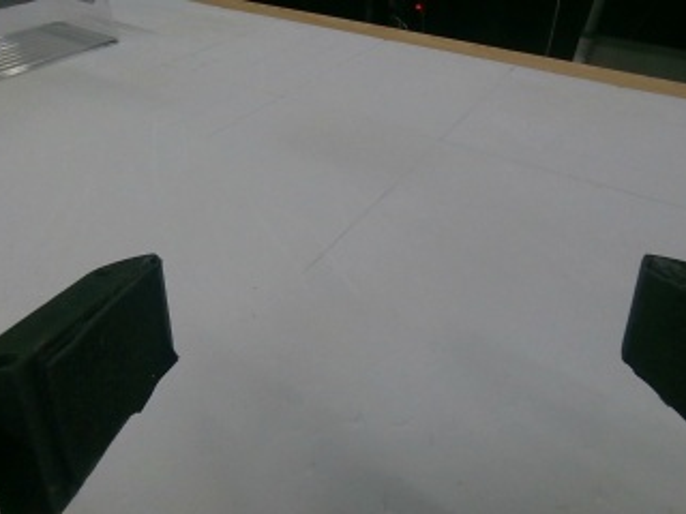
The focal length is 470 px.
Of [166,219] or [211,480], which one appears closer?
[211,480]

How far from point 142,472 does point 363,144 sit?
0.201 m

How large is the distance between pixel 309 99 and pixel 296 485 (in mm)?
257

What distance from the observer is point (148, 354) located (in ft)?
0.267

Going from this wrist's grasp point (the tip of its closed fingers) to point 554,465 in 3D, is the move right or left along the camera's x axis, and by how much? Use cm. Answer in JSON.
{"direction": "right", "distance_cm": 4.9}

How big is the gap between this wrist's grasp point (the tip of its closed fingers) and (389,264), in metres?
0.085

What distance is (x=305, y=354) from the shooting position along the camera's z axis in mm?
163

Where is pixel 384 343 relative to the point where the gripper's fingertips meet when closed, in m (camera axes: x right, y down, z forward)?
(0.003, 0.024, 0.054)

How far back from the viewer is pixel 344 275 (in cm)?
19.2

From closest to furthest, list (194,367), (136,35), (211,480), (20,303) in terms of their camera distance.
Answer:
(211,480)
(194,367)
(20,303)
(136,35)

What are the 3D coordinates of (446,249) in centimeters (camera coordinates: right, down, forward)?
(4.6, -0.3, 20.3)

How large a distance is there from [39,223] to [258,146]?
116mm

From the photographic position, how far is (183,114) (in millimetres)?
304

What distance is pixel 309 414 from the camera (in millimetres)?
146

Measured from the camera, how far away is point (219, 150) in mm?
268

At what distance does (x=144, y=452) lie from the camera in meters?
0.137

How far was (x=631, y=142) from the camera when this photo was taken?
0.273m

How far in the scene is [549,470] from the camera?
0.132m

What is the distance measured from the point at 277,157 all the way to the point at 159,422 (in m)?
0.160

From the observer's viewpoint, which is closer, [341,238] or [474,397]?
[474,397]

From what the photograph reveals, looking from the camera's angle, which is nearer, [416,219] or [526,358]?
[526,358]

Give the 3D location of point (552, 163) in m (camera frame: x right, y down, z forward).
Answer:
(0.117, -0.052, 0.256)

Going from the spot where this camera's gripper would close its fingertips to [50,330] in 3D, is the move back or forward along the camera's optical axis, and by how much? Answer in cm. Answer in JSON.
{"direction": "back", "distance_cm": 4.9}

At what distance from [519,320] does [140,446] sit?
0.442 feet

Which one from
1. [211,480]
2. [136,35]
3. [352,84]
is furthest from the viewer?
[136,35]

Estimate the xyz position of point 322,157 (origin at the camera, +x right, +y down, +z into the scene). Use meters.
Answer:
(-0.011, -0.056, 0.262)

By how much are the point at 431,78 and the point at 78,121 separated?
0.244 meters
